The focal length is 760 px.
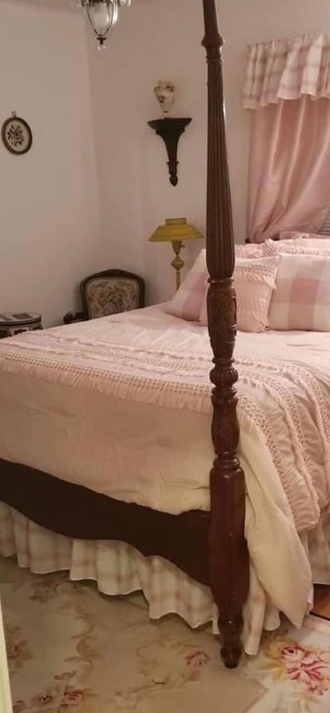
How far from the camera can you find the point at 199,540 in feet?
7.43

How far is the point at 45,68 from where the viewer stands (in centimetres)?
482

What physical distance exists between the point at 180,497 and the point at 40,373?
2.57 ft

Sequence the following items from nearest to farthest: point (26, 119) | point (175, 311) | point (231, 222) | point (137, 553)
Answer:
1. point (231, 222)
2. point (137, 553)
3. point (175, 311)
4. point (26, 119)

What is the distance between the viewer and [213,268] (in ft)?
6.97

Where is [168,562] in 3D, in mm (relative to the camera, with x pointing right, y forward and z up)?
(11, 2485, -680)

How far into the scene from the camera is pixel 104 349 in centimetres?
297

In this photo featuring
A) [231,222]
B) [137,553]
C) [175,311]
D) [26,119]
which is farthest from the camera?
[26,119]

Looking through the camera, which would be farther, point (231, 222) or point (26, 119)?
point (26, 119)

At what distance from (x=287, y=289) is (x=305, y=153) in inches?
45.3

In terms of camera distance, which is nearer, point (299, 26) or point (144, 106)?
point (299, 26)

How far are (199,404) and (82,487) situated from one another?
0.57 m

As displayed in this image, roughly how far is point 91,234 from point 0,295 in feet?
2.92

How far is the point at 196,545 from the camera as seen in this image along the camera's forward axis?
7.46ft

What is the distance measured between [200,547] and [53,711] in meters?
0.62

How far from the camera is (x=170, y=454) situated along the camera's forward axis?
7.65ft

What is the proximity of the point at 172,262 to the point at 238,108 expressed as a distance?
974mm

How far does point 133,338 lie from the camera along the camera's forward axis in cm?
322

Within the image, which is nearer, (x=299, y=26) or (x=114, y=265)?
(x=299, y=26)

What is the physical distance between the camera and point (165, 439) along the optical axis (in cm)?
235

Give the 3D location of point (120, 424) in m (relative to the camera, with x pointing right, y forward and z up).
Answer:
(-0.14, 2.48, -0.22)

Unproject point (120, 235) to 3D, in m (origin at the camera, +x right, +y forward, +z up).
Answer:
(-0.30, 5.21, 0.82)

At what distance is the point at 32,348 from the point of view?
10.0 feet
